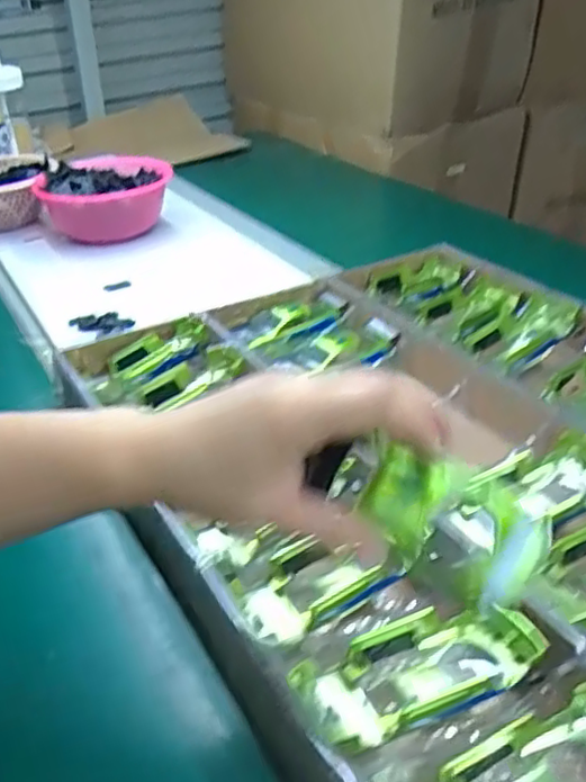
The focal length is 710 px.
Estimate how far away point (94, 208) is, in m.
0.995
